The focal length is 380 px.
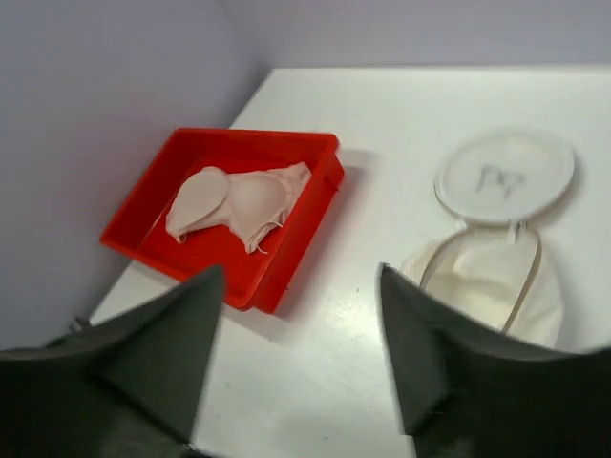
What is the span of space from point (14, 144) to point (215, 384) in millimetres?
517

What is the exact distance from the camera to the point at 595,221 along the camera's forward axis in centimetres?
40.7

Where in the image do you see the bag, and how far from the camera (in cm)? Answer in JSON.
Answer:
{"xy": [487, 278], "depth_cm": 39.5}

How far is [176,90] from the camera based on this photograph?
0.801m

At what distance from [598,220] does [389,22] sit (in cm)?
44.2

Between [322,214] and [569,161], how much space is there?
32.9 cm

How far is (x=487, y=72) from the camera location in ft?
1.930

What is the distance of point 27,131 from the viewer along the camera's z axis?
62.8cm

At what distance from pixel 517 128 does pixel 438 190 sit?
0.454 feet

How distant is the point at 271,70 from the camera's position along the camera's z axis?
0.917m

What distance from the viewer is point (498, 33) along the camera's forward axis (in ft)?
1.775

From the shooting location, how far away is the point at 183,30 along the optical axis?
0.781 m

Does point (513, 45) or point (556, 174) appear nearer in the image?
point (556, 174)

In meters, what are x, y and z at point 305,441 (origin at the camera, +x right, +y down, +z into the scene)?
(-0.010, 0.248, 0.432)

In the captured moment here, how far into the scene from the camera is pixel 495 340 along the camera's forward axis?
0.076 meters

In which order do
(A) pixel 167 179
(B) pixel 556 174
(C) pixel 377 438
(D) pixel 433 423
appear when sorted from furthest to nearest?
(A) pixel 167 179
(B) pixel 556 174
(C) pixel 377 438
(D) pixel 433 423

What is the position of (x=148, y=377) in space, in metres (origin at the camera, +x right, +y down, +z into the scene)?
(-0.036, 0.033, 0.082)
